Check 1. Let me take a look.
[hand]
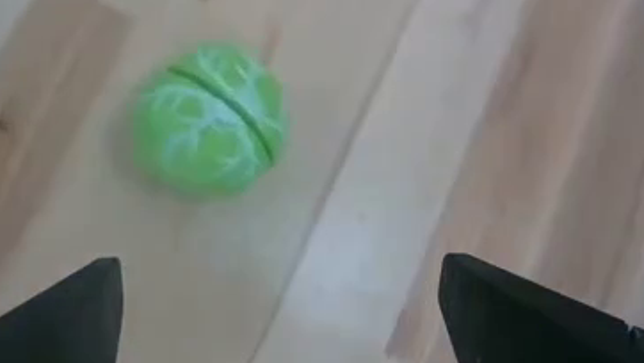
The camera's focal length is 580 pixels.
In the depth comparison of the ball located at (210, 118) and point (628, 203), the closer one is the ball located at (210, 118).
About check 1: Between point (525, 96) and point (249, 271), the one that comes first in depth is point (249, 271).
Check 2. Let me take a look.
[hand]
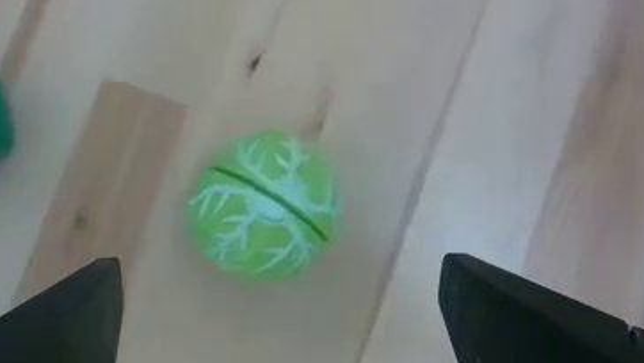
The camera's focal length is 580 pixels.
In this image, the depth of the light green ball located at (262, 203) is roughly 0.179 metres.
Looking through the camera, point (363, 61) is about 0.231 metres away.
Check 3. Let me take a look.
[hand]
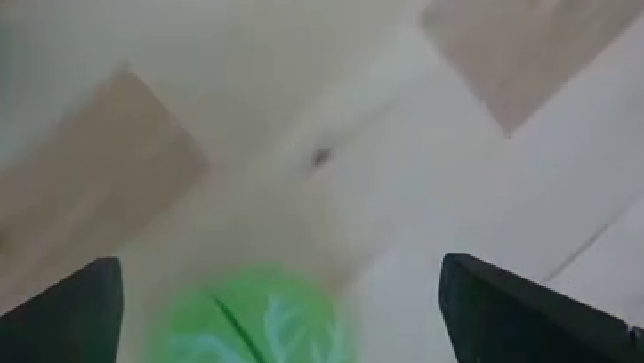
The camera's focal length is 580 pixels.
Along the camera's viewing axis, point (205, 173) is 0.159 metres out.
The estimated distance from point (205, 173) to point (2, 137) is 0.055 metres.
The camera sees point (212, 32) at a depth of 0.160 metres.
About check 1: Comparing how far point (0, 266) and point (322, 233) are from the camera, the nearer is point (0, 266).
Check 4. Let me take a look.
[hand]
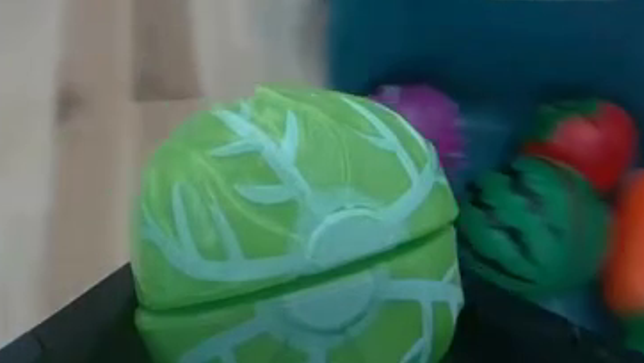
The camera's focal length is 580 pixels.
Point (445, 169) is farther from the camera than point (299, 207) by 0.196 metres.
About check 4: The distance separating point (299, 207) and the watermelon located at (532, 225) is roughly 0.184 metres.
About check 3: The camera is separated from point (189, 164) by 0.158 metres.
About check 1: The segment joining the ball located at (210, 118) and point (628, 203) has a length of 0.185 metres.
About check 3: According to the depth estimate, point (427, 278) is 0.179 metres from the camera.
